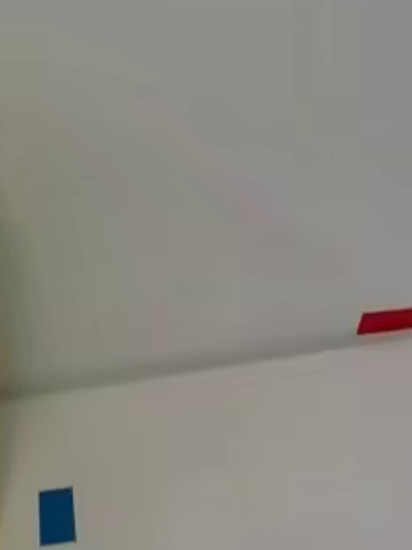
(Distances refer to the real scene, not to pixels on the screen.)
direct distance the spot at [288, 34]–the spot at [14, 176] - 170 millimeters
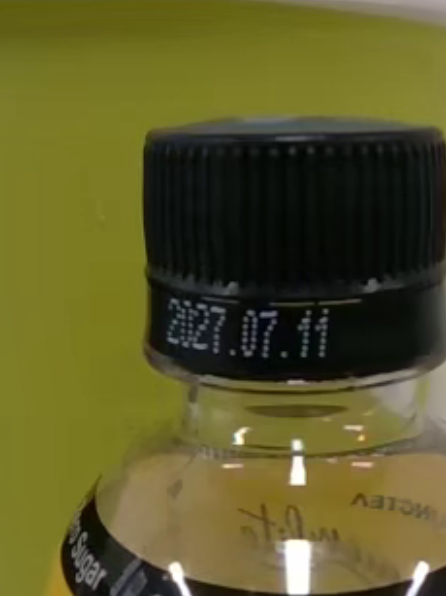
direct distance the spot at [202, 249]–the light green bin at [37, 280] - 62 millimeters
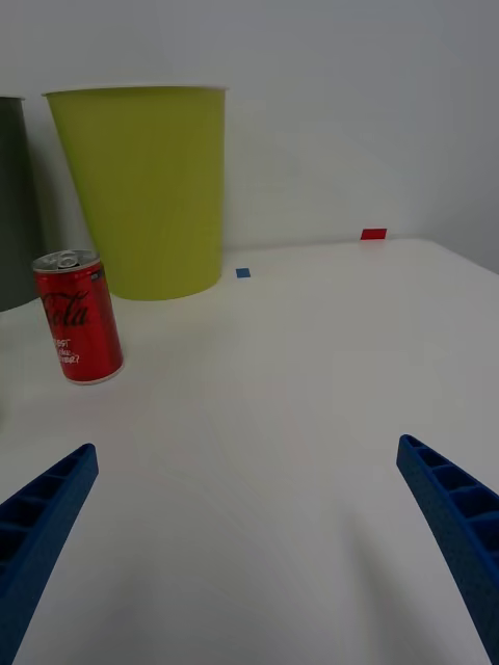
direct distance the red can at [78, 317]–the spot at [293, 29] - 484 millimeters
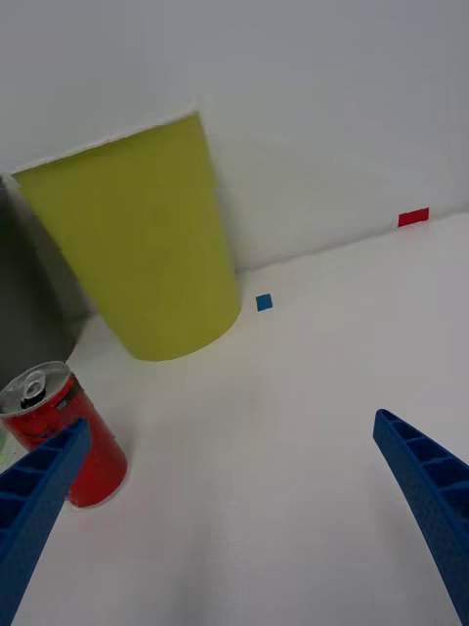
direct distance the spot at [201, 295]–the red can at [99, 466] - 196 millimeters
